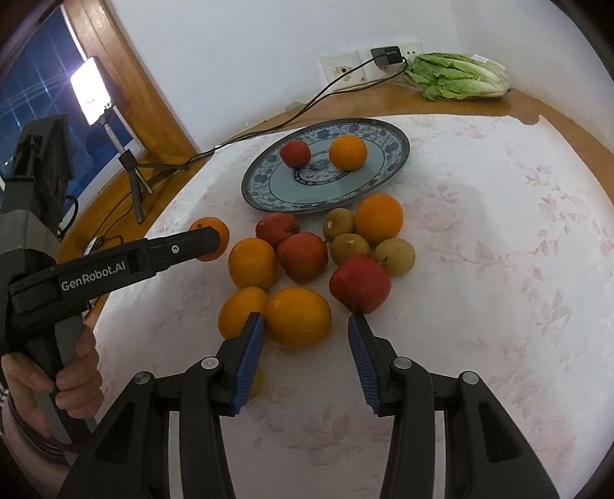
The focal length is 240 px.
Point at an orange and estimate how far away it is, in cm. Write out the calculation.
Position in the image: (299, 319)
Opposite edges: (298, 287), (298, 347)
Size in the image = 347 - 287 = 60 px
True size ≈ 3.2 cm
Depth = focal length × true size / size in the image = 240 × 3.2 / 60 = 12.8 cm
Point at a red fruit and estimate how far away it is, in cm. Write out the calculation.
Position in the image: (361, 283)
Opposite edges: (340, 265), (382, 304)
Size in the image = √((382 - 340)² + (304 - 265)²) = 57 px
True size ≈ 3.0 cm
Depth = focal length × true size / size in the image = 240 × 3.0 / 57 = 12.6 cm
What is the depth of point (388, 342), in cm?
9.3
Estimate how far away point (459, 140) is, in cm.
19.7
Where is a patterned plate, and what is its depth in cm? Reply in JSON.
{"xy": [314, 187], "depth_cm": 21.4}
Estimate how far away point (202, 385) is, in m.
0.064
